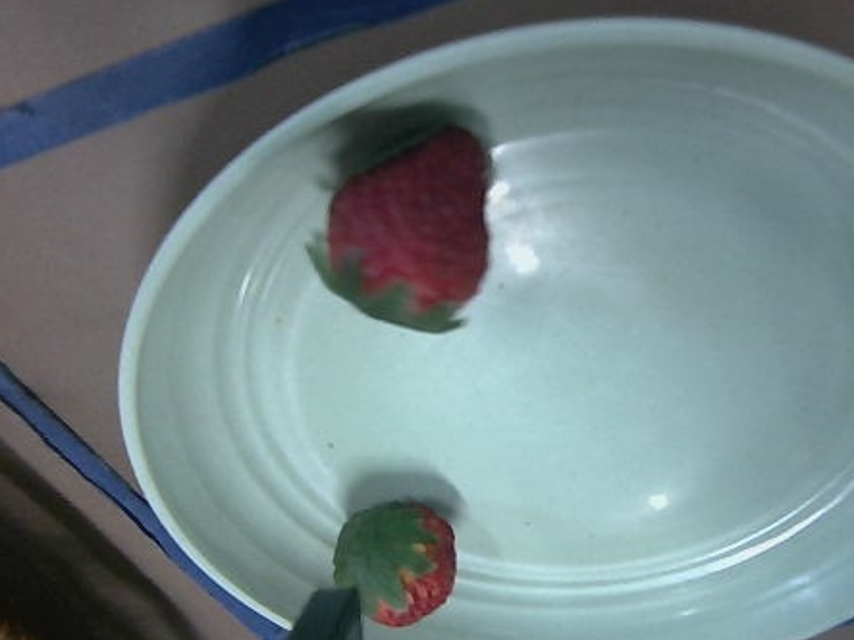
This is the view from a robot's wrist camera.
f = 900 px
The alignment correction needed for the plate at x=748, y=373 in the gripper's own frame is 1 in to the right and 1 in up.
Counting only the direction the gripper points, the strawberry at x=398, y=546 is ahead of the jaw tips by 2 in.
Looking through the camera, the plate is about 8 in away.
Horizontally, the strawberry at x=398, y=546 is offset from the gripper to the left.
